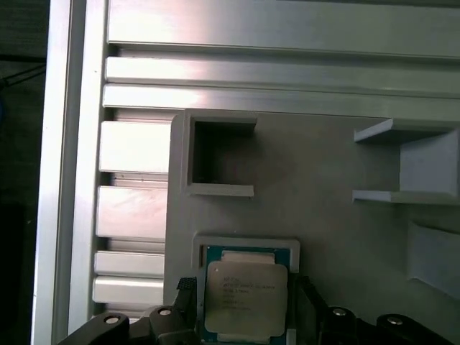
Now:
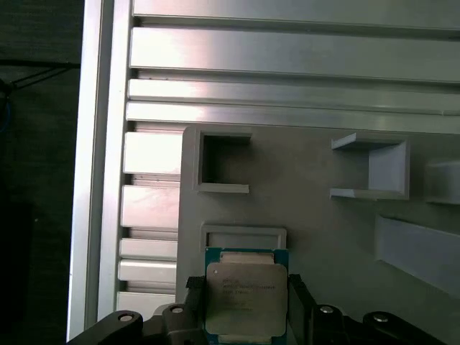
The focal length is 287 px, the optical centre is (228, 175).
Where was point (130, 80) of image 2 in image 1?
[108, 59]
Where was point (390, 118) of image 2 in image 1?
[425, 104]
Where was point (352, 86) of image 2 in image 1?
[378, 66]
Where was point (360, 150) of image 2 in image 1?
[389, 143]
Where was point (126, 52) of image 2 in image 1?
[103, 23]
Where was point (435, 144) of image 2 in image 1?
out of view
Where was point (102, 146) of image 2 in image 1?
[74, 138]
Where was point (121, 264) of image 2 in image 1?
[97, 282]
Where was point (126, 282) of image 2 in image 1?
[103, 305]
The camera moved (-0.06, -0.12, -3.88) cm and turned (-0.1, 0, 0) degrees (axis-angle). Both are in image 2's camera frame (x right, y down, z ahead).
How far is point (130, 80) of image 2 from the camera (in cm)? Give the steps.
Same point in image 1: (108, 59)
Lens distortion: small
Without the rotation = (108, 59) rotated by (0.1, 0, 0) degrees = (108, 58)
Disparity in x = 108 − 130 = -22 px
Pixels from centre = 108 − 228 = -120 px
Depth = (focal length × move right − pixels from centre × move ahead) ÷ disparity = (287 × (-0.06) − (-120) × (-3.88)) ÷ (-22) = (-17.22 − 465.6) ÷ (-22) = -482.82 ÷ (-22) = 21.9 cm
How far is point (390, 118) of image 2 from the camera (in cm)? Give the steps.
Same point in image 1: (425, 104)
Lens distortion: small
Without the rotation = (425, 104) rotated by (0.1, 0, 0) degrees = (425, 103)
Disparity in x = 425 − 390 = 35 px
Pixels from centre = 425 − 228 = 197 px
Depth = (focal length × move right − pixels from centre × move ahead) ÷ disparity = (287 × (-0.06) − 197 × (-3.88)) ÷ 35 = (-17.22 − (-764.36)) ÷ 35 = 747.14 ÷ 35 = 21.3 cm
